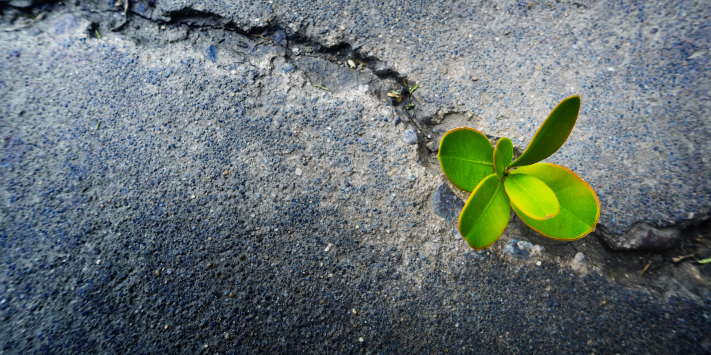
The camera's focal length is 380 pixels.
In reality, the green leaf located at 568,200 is 3.7 cm wide.
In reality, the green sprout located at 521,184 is 8.1 cm wide.
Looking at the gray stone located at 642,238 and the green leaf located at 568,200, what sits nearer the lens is the green leaf.
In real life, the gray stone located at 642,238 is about 4.7 cm long.
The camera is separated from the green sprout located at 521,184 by 19.6 cm.
